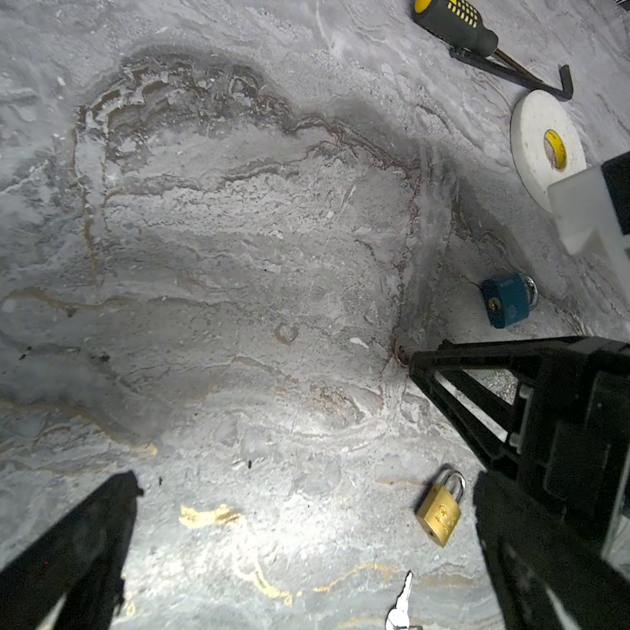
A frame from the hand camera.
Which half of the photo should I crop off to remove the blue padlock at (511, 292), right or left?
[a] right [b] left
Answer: [a] right
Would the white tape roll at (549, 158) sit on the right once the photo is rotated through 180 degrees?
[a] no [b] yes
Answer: [a] no
